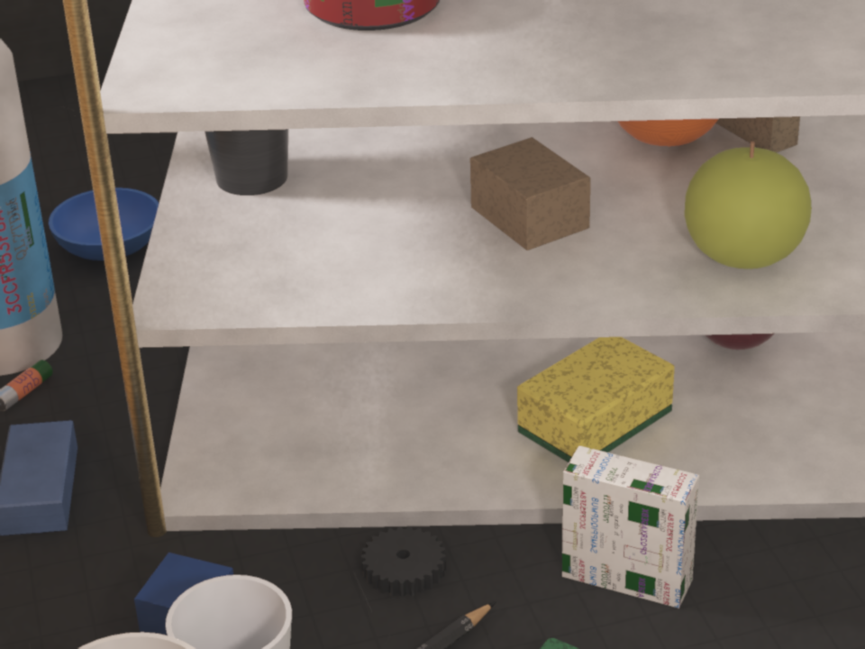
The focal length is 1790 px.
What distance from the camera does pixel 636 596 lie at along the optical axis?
1.107 meters

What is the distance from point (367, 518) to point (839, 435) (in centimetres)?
32.6

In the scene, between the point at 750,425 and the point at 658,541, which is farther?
the point at 750,425

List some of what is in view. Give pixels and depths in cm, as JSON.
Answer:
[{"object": "bowl", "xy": [83, 225], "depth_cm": 148.5}]

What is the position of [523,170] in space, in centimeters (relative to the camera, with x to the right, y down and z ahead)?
(5.9, -9.9, 115.2)

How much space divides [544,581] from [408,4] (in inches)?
14.42

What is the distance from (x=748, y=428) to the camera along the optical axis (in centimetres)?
122.4

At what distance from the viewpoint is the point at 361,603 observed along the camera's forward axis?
43.75 inches

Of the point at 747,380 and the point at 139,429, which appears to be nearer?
the point at 139,429

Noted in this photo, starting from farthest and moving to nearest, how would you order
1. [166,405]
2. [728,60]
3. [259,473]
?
[166,405], [259,473], [728,60]

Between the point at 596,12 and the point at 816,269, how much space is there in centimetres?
21.1

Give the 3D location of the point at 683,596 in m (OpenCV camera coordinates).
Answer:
(0.155, 0.167, 1.103)

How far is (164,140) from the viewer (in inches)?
63.84

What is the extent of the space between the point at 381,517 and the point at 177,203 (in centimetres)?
25.4

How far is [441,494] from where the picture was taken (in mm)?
1177

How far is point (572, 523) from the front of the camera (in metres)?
1.097

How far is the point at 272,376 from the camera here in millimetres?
1292

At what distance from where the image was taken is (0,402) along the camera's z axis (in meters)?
1.283
